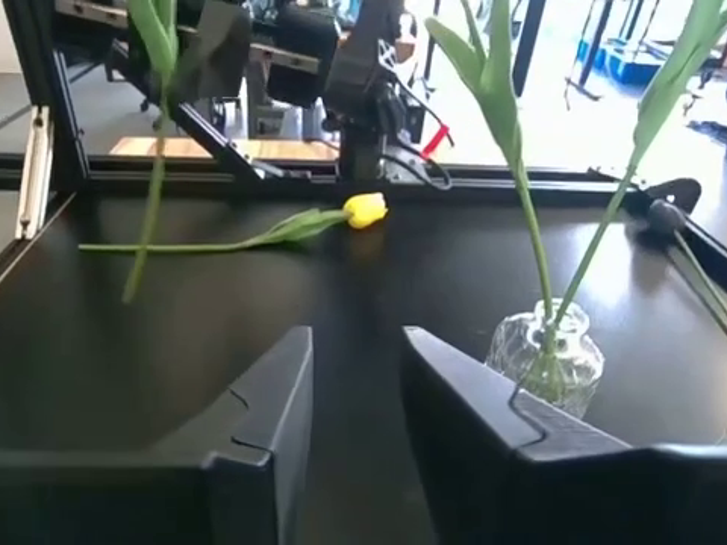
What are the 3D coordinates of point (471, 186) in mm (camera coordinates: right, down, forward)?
(133, -107, 629)

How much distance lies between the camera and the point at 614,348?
428 millimetres

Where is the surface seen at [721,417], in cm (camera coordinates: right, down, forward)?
(25.8, 10.5, 37.8)

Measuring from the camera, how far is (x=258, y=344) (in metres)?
0.394

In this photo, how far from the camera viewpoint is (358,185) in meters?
0.611

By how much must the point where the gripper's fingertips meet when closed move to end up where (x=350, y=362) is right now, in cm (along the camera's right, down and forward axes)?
(-1.2, 5.3, 27.8)

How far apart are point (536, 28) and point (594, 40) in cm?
91.7

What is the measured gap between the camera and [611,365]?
1.353 feet

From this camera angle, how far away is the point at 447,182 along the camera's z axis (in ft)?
2.057

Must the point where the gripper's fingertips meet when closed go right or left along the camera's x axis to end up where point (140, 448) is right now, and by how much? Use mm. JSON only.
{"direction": "left", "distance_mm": 144}

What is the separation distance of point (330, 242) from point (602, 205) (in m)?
0.361

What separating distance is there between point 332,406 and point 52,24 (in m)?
0.317

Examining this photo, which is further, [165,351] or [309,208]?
[309,208]

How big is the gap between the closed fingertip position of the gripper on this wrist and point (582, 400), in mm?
225

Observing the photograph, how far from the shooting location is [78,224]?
51.9 centimetres

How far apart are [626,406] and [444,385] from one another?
355mm

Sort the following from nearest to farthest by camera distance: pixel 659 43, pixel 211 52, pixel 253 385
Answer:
pixel 253 385, pixel 211 52, pixel 659 43

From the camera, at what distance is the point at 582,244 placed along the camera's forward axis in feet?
1.868

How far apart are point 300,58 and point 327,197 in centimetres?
28.9

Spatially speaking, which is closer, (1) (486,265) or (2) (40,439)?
(2) (40,439)

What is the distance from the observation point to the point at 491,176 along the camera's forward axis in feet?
2.194

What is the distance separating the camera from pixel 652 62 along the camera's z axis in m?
3.911

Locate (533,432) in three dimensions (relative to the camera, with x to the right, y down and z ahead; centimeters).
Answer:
(2.2, 2.0, 6.5)

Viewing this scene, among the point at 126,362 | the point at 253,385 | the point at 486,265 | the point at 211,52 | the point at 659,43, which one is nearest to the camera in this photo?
the point at 253,385

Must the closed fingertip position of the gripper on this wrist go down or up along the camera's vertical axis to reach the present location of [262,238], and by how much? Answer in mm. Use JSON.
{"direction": "up", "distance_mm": 53}

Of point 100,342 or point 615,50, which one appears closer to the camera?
point 100,342

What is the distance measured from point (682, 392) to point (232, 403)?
42.3 centimetres
